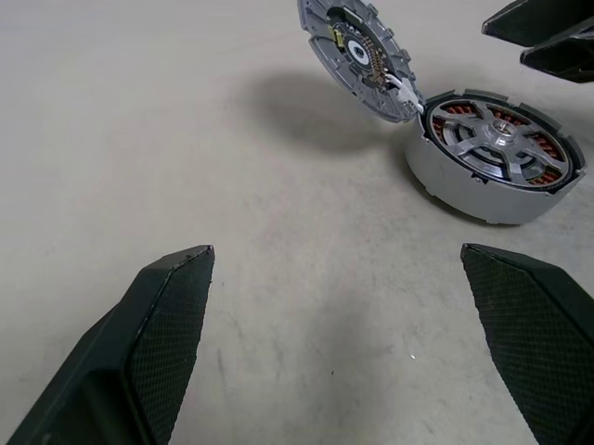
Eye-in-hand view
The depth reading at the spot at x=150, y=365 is 6.4 cm.
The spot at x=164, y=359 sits 6.9 cm from the camera.
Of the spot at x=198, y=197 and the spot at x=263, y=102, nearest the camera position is the spot at x=198, y=197.
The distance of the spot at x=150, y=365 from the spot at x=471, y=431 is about 11.9 cm.
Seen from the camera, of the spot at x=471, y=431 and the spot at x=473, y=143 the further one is the spot at x=473, y=143.
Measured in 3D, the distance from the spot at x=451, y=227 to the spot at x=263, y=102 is 14.0 cm.
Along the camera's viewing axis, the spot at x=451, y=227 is 19.0 cm out.
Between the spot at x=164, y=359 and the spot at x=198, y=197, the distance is 12.1 cm.
